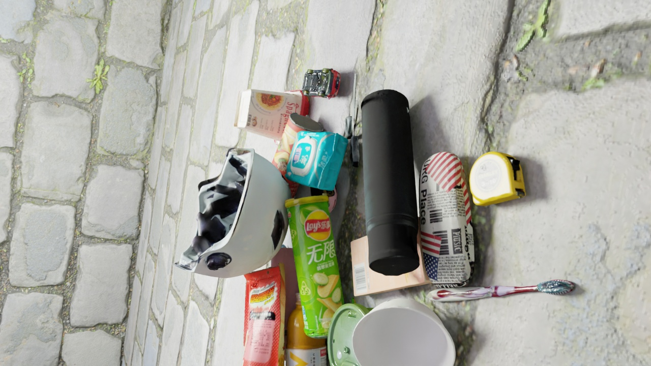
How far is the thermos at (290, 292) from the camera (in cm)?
86.7
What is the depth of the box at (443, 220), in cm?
55.7
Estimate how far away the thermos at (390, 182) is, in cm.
61.0
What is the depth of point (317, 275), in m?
0.702
